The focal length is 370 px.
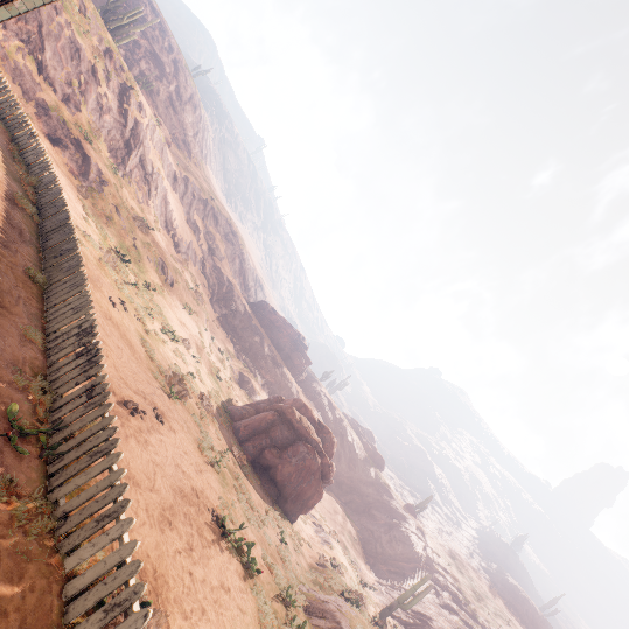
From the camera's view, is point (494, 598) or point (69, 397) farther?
point (494, 598)

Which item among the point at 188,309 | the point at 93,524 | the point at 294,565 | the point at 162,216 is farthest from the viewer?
the point at 162,216

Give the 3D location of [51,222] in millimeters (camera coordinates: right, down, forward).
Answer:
(-7859, -2724, 11197)

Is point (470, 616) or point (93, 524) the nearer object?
point (93, 524)

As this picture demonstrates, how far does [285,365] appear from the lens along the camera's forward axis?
169 feet

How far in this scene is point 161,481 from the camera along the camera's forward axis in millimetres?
7666

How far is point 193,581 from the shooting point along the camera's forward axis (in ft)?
21.0

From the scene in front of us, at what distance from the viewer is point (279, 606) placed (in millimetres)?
9652

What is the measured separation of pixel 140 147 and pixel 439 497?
7903 centimetres

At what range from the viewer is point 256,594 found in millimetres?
8532

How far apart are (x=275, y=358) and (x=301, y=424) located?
88.0 ft

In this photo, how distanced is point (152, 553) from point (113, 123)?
3364cm

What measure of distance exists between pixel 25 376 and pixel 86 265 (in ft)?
29.9

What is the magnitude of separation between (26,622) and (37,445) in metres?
2.39

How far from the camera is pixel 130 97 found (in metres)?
33.0

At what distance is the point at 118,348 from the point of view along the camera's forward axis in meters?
11.4

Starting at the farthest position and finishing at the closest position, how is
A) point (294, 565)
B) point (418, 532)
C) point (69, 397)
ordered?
point (418, 532) > point (294, 565) > point (69, 397)

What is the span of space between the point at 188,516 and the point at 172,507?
667mm

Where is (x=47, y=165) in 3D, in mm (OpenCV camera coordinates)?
(-9590, -5311, 13508)

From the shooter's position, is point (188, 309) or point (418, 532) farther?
point (418, 532)

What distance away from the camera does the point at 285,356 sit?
53.4 metres

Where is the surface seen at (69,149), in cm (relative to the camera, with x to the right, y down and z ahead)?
(-1476, -982, 2271)

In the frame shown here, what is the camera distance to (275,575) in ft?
35.7
